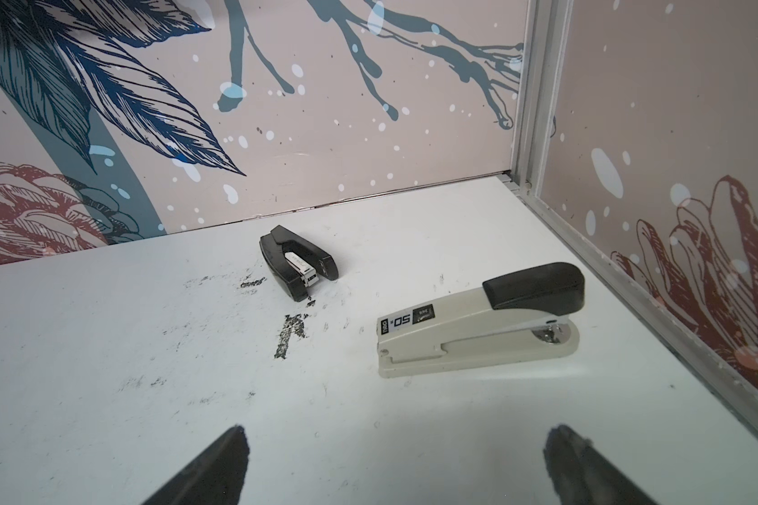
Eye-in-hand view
What's the sideways correction so the jaws line up with the pale stapler located at (501, 323)? Reply in plain English.
Answer: It comes to 7 centimetres to the right.
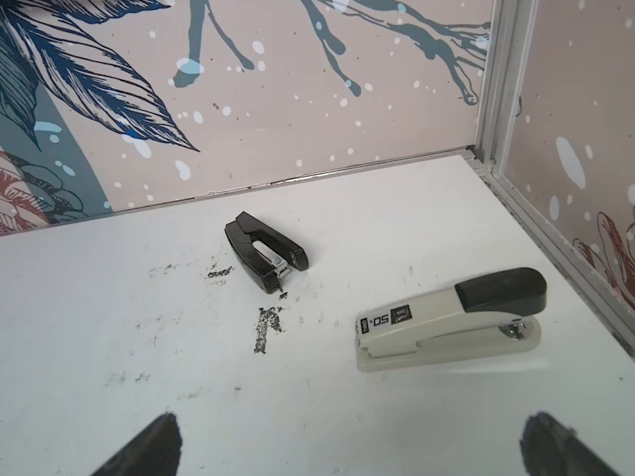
What's the sideways correction so the jaws line up with the pale stapler located at (471, 321)? Reply in plain English.
Answer: It comes to 9 centimetres to the right.
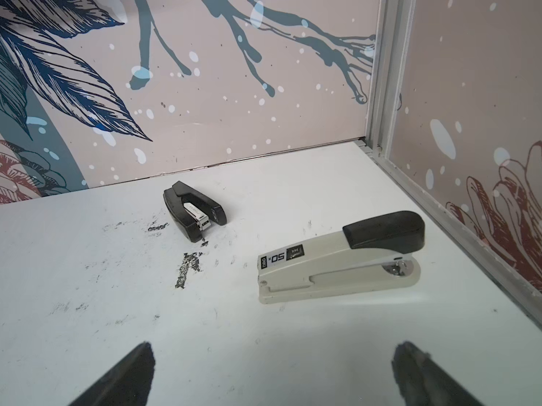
What's the sideways correction so the jaws line up with the pale stapler located at (358, 259)? Reply in plain English.
Answer: It comes to 7 centimetres to the right.
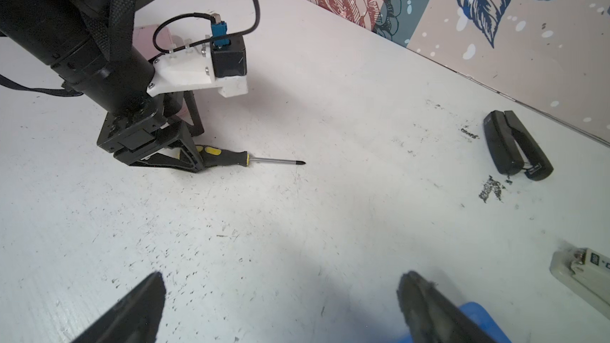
What's the sideways correction so the jaws line up with the screwdriver? Reply in plain English.
Answer: It comes to 8 centimetres to the left.
